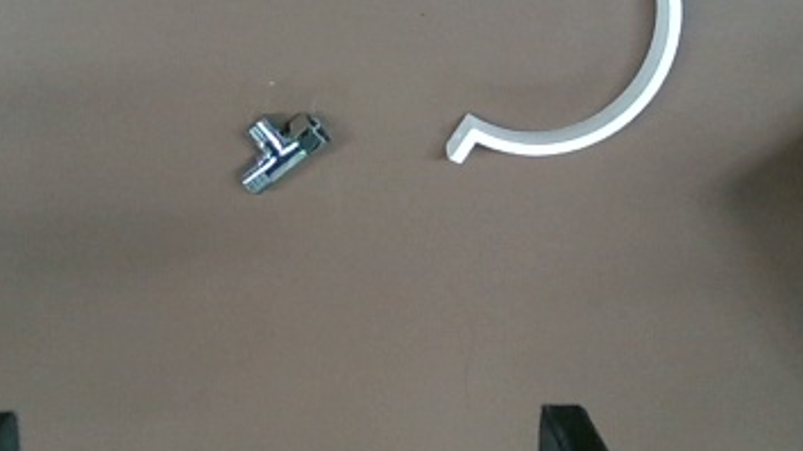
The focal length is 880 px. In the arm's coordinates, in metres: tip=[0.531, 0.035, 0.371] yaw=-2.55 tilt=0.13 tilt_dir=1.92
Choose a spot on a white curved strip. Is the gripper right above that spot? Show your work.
White curved strip: pixel (477, 132)
Where the gripper would land: (342, 65)
Offset right in the picture ≈ 0.079 m
Offset up in the picture ≈ -0.039 m
Picture right, in the arm's axes = (cos(yaw), sin(yaw)) = (cos(-2.55), sin(-2.55)) = (-0.830, -0.558)
Picture up, in the arm's axes = (-sin(yaw), cos(yaw)) = (0.558, -0.830)
Move = offset right × picture right + offset up × picture up = 0.079 × (-0.830, -0.558) + (-0.039) × (0.558, -0.830) = (-0.087, -0.012) m
Goal = tip + move = (0.531, 0.035) + (-0.087, -0.012) = (0.444, 0.023) m
Length of the move = √((-0.087)² + (-0.012)²) = 0.088 m
Lined up (within 0.02 m)? 0.088 ≥ 0.02, so no
